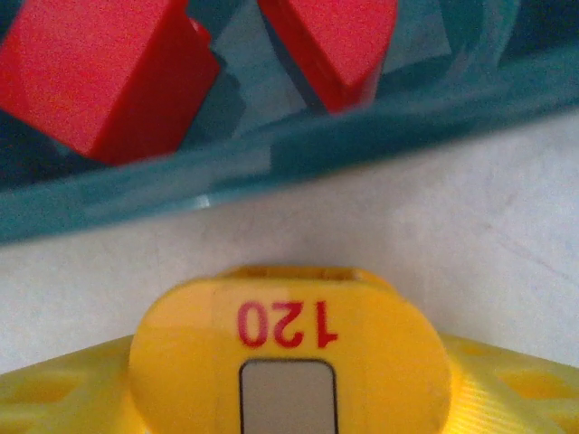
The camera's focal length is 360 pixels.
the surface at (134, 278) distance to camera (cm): 10.6
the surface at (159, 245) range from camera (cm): 10.6
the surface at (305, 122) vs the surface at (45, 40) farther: surface at (305, 122)
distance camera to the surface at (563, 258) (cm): 9.0
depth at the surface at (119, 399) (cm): 7.1
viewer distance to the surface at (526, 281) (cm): 9.1
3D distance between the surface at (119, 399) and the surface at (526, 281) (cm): 10.0
